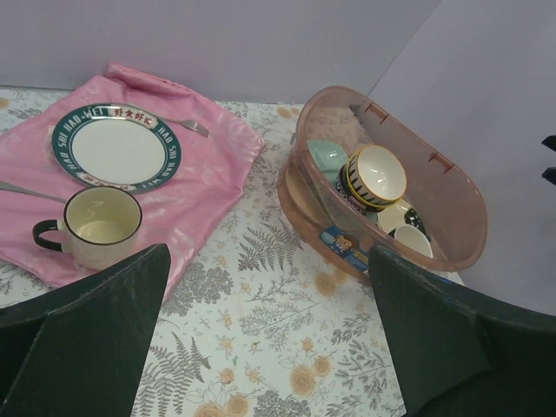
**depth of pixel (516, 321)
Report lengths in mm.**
Around 69 mm

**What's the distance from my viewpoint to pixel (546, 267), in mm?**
Around 679 mm

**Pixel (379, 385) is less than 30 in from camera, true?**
Yes

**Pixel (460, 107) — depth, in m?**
Around 0.784 m

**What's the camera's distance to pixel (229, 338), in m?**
Around 0.491 m

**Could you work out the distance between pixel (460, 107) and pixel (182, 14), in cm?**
Around 63.5 cm

